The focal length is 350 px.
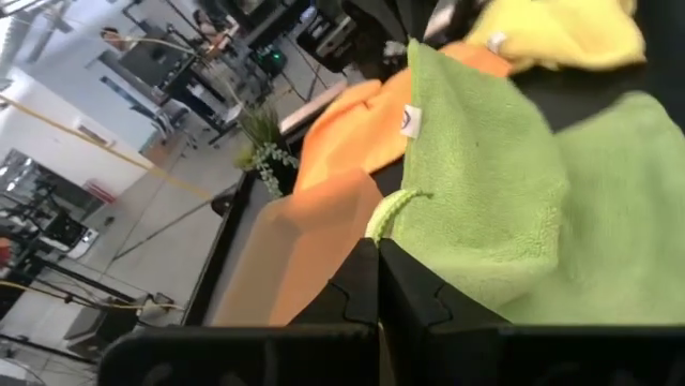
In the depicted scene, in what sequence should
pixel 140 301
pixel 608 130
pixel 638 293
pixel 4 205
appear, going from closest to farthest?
pixel 638 293, pixel 608 130, pixel 140 301, pixel 4 205

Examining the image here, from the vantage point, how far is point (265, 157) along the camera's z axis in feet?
2.033

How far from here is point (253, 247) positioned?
0.447 m

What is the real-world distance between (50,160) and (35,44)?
1.542 metres

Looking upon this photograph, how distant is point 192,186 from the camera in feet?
14.185

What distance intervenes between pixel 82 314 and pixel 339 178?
3.395 metres

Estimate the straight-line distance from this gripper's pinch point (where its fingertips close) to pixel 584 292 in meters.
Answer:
0.194

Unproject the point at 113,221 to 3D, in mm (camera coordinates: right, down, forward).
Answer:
(-3614, 390, 5368)

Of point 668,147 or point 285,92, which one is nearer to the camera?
point 668,147

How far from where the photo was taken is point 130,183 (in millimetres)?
5147

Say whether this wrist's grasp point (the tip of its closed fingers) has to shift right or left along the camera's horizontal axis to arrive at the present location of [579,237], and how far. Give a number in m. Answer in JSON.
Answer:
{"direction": "right", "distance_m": 0.160}

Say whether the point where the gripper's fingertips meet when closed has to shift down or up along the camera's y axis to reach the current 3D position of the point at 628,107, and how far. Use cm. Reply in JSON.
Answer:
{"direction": "up", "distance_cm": 9.4}

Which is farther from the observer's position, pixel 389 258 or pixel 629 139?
pixel 629 139

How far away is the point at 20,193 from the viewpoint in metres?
4.246

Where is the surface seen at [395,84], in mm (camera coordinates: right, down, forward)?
(78, -174, 537)

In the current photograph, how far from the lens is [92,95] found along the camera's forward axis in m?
4.925

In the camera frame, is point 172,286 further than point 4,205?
No

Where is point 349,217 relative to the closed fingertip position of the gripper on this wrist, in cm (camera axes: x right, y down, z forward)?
(-0.5, 0.7, 33.0)

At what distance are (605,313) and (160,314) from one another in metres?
3.195

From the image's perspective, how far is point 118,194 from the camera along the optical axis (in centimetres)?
507.4

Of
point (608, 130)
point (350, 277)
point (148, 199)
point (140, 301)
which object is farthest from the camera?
point (148, 199)

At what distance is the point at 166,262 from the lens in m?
3.312

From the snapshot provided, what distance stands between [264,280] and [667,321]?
0.378 metres

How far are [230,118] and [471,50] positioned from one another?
4453 millimetres

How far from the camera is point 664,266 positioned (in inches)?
8.32

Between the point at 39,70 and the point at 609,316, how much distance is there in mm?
6417

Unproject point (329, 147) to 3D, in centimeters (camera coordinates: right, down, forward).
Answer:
(-2.6, -7.7, 54.8)
